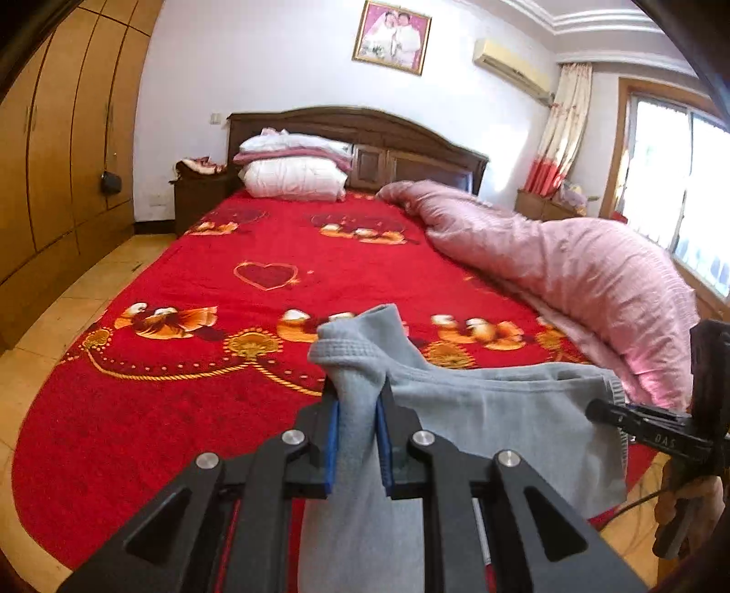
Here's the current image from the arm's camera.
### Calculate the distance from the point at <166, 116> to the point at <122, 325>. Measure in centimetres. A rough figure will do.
224 centimetres.

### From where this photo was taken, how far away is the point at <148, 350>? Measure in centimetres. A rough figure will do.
32 centimetres.

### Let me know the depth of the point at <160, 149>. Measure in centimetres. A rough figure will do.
159 centimetres.

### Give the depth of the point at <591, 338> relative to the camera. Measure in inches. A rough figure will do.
19 inches.

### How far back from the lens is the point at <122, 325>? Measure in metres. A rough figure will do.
0.36 metres.

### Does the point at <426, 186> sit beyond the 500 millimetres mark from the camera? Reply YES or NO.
YES.

